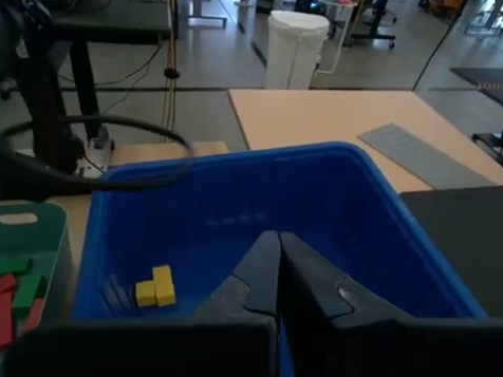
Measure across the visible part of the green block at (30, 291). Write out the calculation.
Physical size ≈ 6.8 cm
Edges: (22, 316), (36, 274)
Apparent size = √((36 - 22)² + (316 - 274)²) = 44 px
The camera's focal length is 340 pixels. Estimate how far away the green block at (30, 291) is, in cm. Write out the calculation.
Distance from the camera = focal length × physical size / apparent size = 340 × 6.8 / 44 = 52.5 cm
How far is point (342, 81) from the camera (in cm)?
323.9
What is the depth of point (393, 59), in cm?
382.6
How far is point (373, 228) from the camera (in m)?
0.559
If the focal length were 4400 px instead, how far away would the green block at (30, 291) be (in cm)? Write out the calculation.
Distance from the camera = focal length × physical size / apparent size = 4400 × 6.8 / 44 = 680.0 cm
